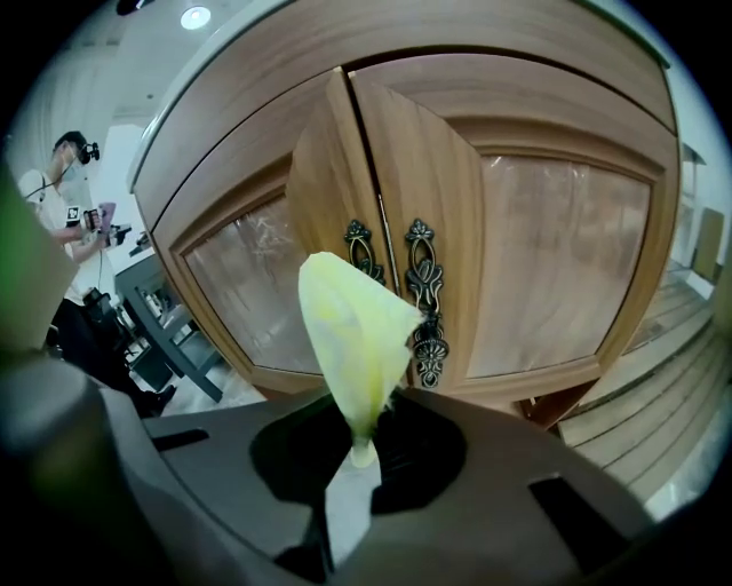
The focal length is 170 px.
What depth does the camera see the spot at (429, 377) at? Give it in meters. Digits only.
0.136
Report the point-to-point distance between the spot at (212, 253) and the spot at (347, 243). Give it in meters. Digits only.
0.133
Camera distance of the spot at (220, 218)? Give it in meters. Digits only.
0.098
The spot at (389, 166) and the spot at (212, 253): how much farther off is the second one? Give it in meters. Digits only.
0.057
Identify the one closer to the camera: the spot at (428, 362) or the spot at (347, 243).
spot at (347, 243)
